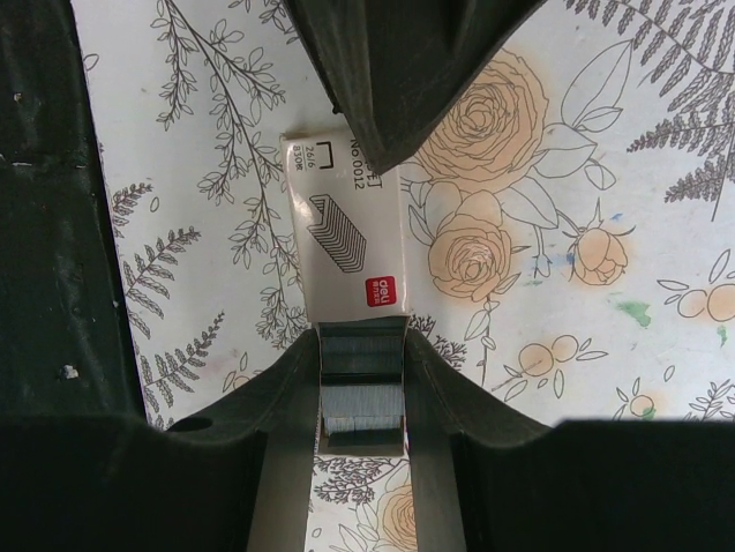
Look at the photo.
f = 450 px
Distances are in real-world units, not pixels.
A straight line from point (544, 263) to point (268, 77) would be 10.0 centimetres long.
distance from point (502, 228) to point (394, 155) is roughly 5.1 centimetres
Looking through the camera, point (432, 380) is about 9.8 centimetres away.
